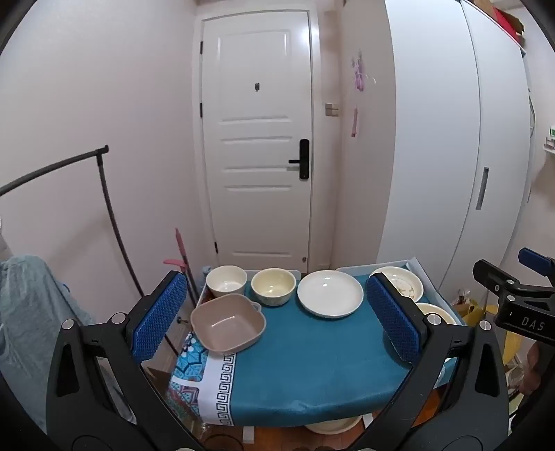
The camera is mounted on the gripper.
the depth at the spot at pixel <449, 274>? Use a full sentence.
The distance between the camera and the spot at pixel <449, 274> comes out to 781 millimeters.

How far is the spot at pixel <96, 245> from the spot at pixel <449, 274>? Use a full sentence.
The actual distance between the spot at pixel <96, 245> and the spot at pixel <449, 274> is close to 1493 millimeters.

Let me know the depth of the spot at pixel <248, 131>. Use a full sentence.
Relative to the camera, the spot at pixel <248, 131> sits at a depth of 1276 millimeters.

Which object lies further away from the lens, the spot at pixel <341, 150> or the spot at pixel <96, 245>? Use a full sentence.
Given the spot at pixel <341, 150> and the spot at pixel <96, 245>, the farther one from the lens is the spot at pixel <341, 150>.

